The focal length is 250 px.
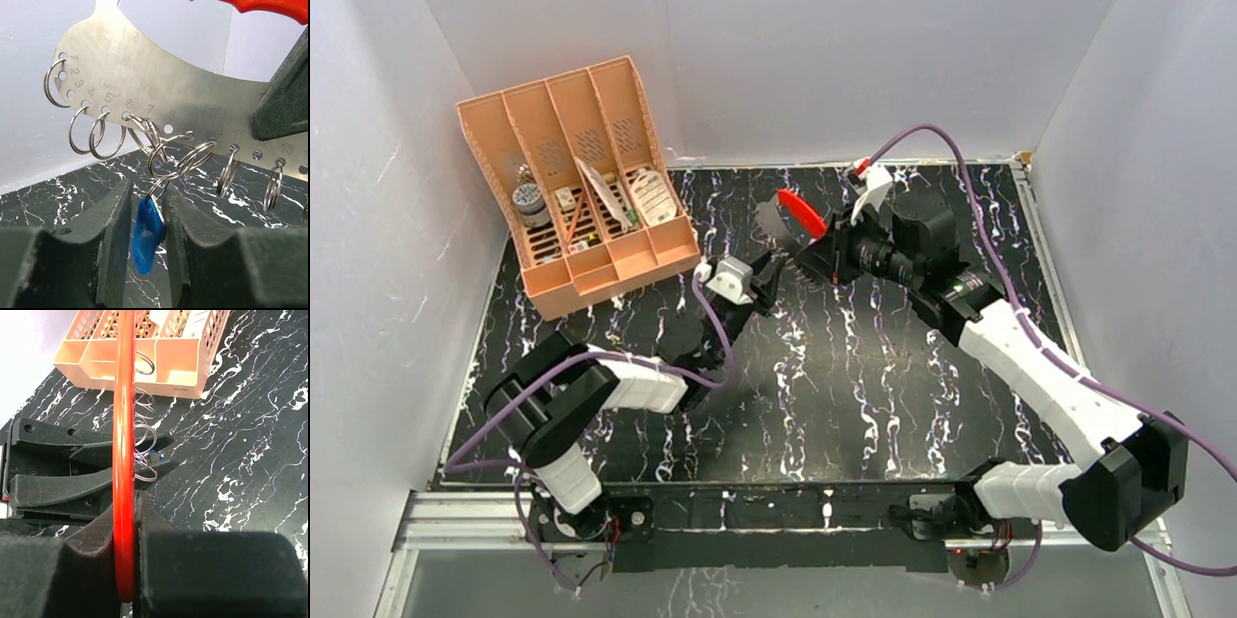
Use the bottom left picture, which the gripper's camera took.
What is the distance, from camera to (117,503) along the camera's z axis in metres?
0.082

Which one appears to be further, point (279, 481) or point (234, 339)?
point (234, 339)

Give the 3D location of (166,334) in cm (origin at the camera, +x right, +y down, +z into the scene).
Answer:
(2.4, -24.8, 48.2)

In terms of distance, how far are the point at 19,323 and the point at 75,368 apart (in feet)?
0.701

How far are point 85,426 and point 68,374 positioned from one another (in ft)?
0.416

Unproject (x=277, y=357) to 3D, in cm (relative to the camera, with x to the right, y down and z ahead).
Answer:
(22.3, -19.4, 46.3)

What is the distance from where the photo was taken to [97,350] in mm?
535

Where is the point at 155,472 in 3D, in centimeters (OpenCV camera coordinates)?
(0.1, 0.7, 19.8)

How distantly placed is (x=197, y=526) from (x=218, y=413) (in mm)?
206

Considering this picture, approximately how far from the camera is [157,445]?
0.217 meters

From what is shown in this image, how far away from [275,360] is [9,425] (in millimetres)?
650

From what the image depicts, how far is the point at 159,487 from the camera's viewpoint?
45.1 cm

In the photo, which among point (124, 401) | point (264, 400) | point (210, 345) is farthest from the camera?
point (210, 345)

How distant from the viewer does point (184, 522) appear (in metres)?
0.413

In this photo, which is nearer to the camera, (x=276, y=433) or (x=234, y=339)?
(x=276, y=433)

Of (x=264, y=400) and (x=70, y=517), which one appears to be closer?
(x=70, y=517)

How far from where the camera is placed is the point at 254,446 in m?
0.419

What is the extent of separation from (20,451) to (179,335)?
1.491 feet

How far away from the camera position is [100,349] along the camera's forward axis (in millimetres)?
533

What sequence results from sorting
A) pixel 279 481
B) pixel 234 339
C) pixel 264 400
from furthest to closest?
pixel 234 339 → pixel 264 400 → pixel 279 481

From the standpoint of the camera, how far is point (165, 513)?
430 millimetres

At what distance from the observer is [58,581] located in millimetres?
34
